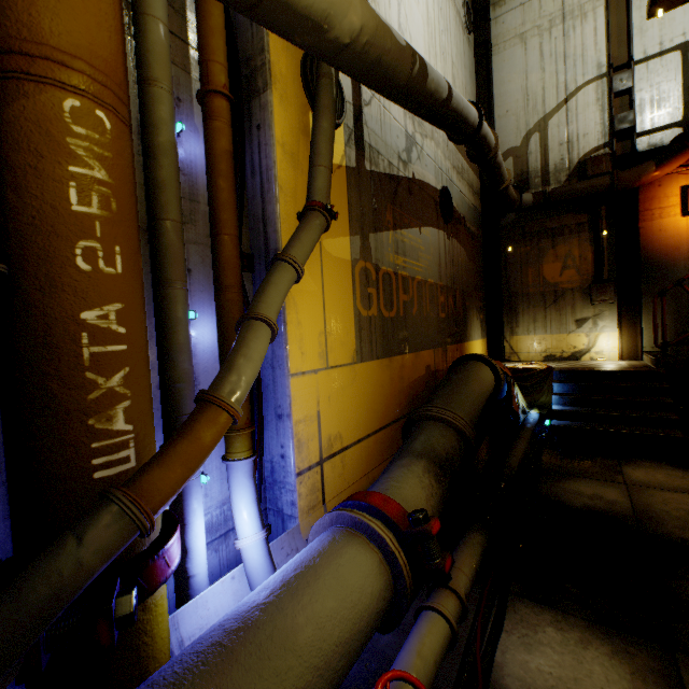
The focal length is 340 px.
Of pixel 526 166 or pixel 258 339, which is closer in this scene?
pixel 258 339

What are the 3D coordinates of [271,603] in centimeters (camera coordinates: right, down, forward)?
(-44, 155, 206)

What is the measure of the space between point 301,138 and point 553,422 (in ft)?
23.6

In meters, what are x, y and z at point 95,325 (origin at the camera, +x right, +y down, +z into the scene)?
(-1.40, -0.11, 1.94)

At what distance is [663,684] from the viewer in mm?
2225

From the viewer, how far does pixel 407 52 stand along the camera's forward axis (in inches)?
131

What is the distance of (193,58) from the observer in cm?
328

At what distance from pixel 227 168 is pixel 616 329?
429 inches

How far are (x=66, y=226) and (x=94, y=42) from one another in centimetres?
111

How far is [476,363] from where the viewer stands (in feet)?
19.9

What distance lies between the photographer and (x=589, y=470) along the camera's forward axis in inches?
213

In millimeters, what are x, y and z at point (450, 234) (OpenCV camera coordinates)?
(2583, -2688, 8391)

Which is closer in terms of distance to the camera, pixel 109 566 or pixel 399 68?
pixel 109 566

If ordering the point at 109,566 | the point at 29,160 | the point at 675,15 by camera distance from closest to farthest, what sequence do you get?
the point at 29,160, the point at 109,566, the point at 675,15

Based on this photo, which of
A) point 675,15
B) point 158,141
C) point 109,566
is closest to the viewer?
point 109,566

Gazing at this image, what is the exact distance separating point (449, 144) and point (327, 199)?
6.68m

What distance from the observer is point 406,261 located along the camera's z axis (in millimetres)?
6156

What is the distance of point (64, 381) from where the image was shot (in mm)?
1851

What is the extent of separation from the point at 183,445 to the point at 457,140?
651 cm

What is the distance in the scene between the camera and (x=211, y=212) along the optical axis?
3.06 m

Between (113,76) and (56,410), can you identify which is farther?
(113,76)

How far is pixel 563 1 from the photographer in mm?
9852

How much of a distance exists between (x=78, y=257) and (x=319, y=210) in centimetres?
215
